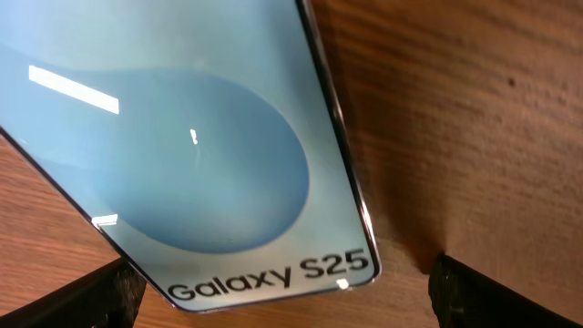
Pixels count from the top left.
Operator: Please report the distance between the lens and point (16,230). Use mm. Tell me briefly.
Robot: The depth of point (16,230) is 89 millimetres.
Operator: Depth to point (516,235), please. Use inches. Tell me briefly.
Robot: The z-distance from the camera to point (516,235) is 3.5 inches.
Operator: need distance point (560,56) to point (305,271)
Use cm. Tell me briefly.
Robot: Between point (560,56) and point (305,271), the distance is 8.3 centimetres.
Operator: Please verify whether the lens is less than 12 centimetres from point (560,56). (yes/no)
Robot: yes
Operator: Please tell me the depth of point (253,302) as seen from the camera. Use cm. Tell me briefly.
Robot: Point (253,302) is at a depth of 10.4 centimetres.
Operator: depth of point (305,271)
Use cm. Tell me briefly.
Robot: The z-distance from the camera to point (305,271) is 9.4 centimetres.
